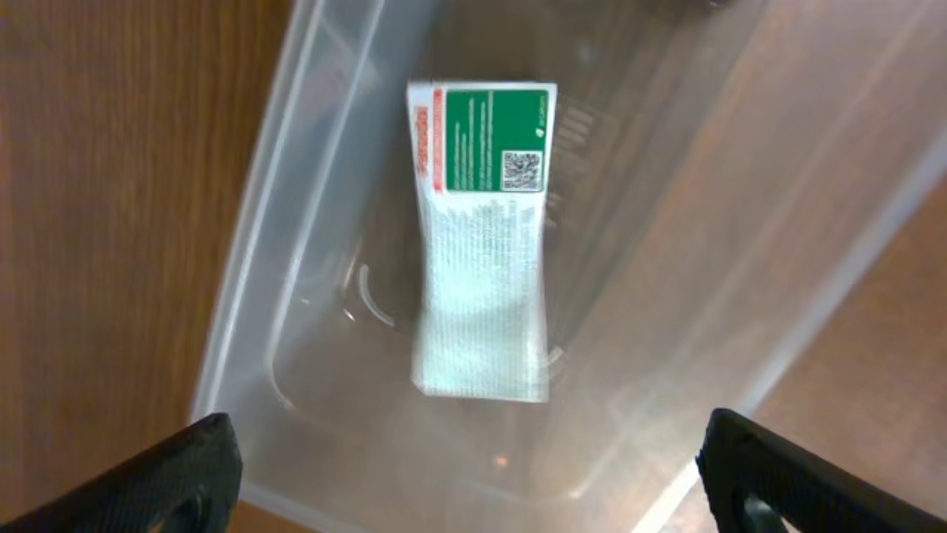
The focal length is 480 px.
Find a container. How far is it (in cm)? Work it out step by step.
Pixel: (737, 191)
Edges: (227, 266), (866, 266)
Size in the image = 866 - 227 = 639 px
Physical size ≈ 28.5 cm
Depth = focal length * physical size / size in the image = 480 * 28.5 / 639 = 21.4 cm
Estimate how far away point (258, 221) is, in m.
0.216
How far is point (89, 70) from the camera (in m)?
0.199
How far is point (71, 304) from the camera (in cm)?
23.8
